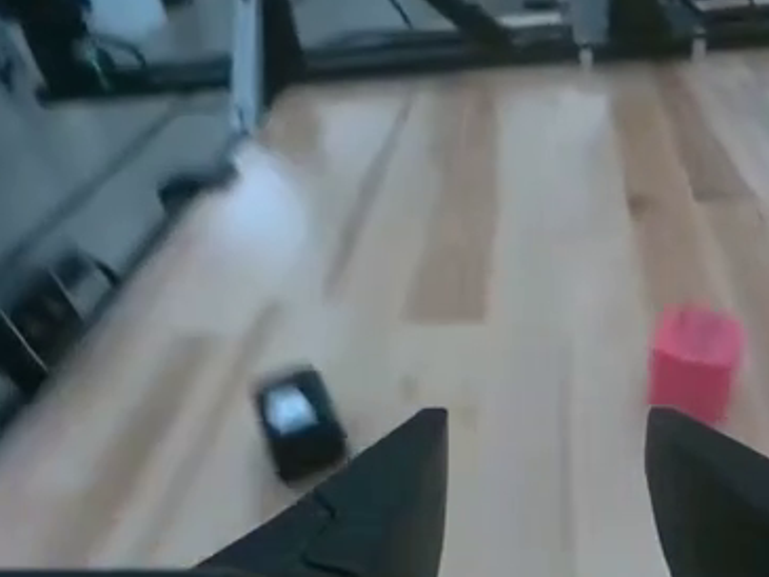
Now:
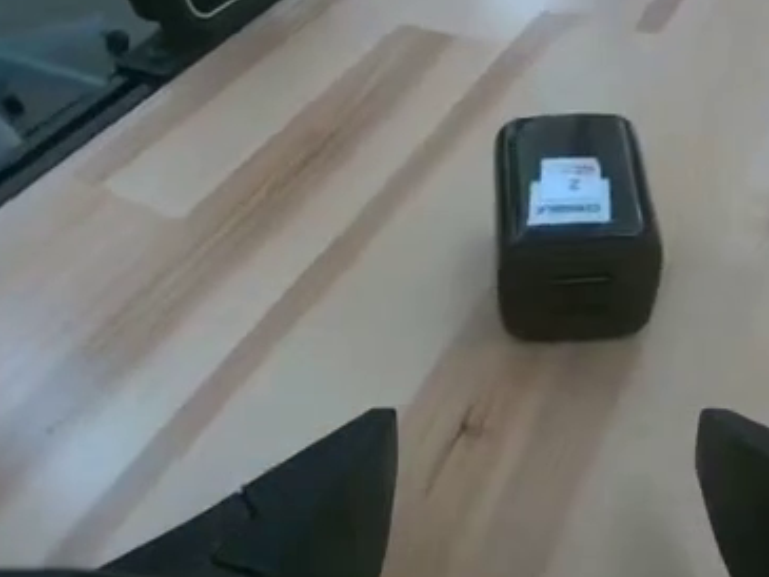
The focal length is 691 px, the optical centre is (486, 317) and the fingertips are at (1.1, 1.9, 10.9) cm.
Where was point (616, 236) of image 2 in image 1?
[317, 427]
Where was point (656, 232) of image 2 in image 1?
[336, 419]
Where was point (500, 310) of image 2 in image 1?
[277, 472]
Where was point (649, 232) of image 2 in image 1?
[332, 418]
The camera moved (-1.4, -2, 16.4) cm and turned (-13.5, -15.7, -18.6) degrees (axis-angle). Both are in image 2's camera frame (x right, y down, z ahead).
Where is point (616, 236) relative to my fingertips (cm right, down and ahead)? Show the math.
Same point in image 1: (317, 427)
Lens distortion: small
Corrected for the turn = (317, 427) rotated by (13.5, 15.7, 18.6) degrees = (508, 237)
Parallax in x = 508 - 616 = -108 px
Pixels from centre = 508 - 486 = 22 px
Depth = (focal length * move right - pixels from centre * move ahead) / parallax = (691 * (-1.4) - 22 * 16.4) / (-108) = (-967.4 - 360.8) / (-108) = -1328.2 / (-108) = 12.3 cm
Right of the camera = (x - centre x) * depth / focal length = (616 - 486) * 12.3 / 691 = 2.3 cm
Down from the camera = (y - centre y) * depth / focal length = (236 - 317) * 12.3 / 691 = -1.4 cm
From the fingertips = (right, down, depth) - fingertips = (2.3, -1.4, 12.3) - (1.1, 1.9, 10.9) = (1.2, -3.3, 1.4) cm
If I closed now, would that point be between the fingertips? no
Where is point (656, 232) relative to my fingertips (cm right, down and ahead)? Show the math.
Same point in image 1: (336, 419)
Lens distortion: small
Corrected for the turn = (336, 419) rotated by (13.5, 15.7, 18.6) degrees = (528, 235)
Parallax in x = 528 - 656 = -128 px
Pixels from centre = 528 - 486 = 42 px
Depth = (focal length * move right - pixels from centre * move ahead) / parallax = (691 * (-1.4) - 42 * 16.4) / (-128) = (-967.4 - 688.8) / (-128) = -1656.2 / (-128) = 12.9 cm
Right of the camera = (x - centre x) * depth / focal length = (656 - 486) * 12.9 / 691 = 3.2 cm
Down from the camera = (y - centre y) * depth / focal length = (232 - 317) * 12.9 / 691 = -1.6 cm
From the fingertips = (right, down, depth) - fingertips = (3.2, -1.6, 12.9) - (1.1, 1.9, 10.9) = (2.1, -3.5, 2.0) cm
If I closed now, would that point be between the fingertips? no
